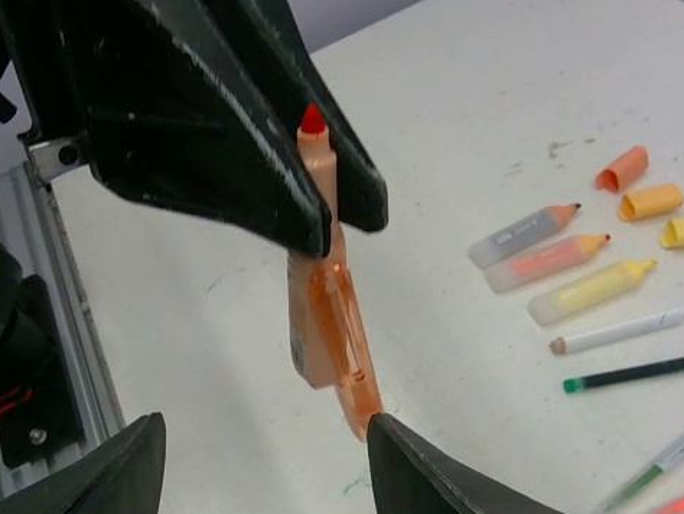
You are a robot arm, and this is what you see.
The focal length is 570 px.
(1) What's the sideways correction so the jaws line up with the orange highlighter at column 331, row 354, in mm? Roughly is fine.
Solution: 17 millimetres right
(2) Based on this wrist cam shot, is the pink highlighter at column 567, row 253 left of where the TCP is now?
Solution: no
(3) Tell me how much farther the gripper must advance to line up with the pink highlighter at column 567, row 253. Answer in mm. Roughly is fine.
Solution: about 257 millimetres
(4) How far must you still advance to be level with the orange highlighter at column 331, row 354, in mm? Roughly is fine.
Solution: about 8 millimetres
